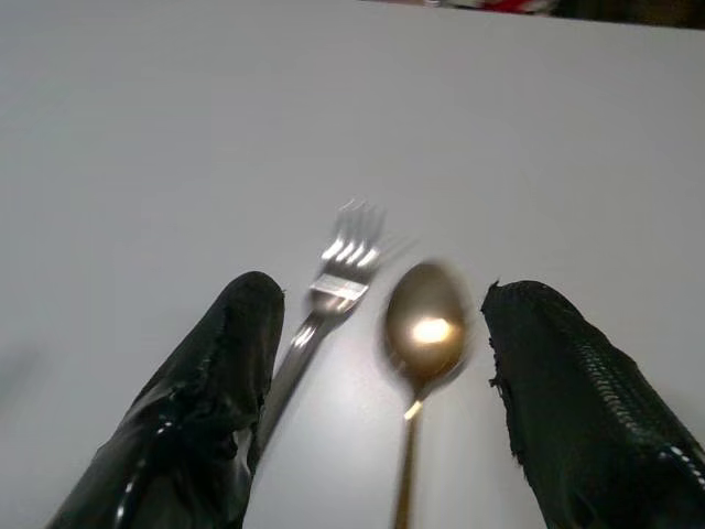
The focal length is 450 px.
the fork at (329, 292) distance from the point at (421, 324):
45 millimetres
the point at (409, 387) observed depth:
178 millimetres
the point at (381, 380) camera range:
180 millimetres
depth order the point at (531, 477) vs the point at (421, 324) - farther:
the point at (421, 324)
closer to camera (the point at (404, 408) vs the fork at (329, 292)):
the point at (404, 408)
